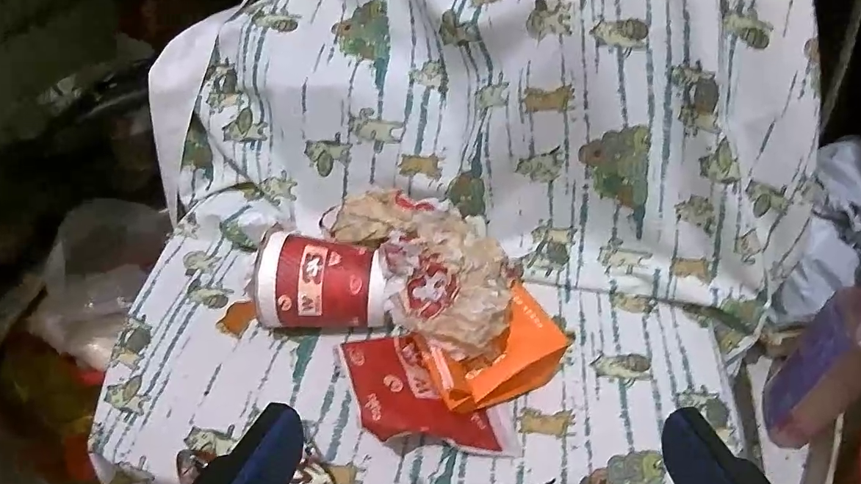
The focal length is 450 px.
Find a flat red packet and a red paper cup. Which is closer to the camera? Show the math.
Flat red packet: at (408, 401), depth ≈ 26.6 cm
Red paper cup: at (324, 291), depth ≈ 32.6 cm
Compare the depths: 26.6 < 32.6
Closer to the camera: flat red packet
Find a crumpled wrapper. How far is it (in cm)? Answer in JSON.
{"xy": [452, 291], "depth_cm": 25.9}
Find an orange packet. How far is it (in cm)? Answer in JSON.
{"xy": [519, 357], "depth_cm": 30.0}
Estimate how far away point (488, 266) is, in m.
0.280
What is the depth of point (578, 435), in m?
0.312
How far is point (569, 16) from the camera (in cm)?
29.8
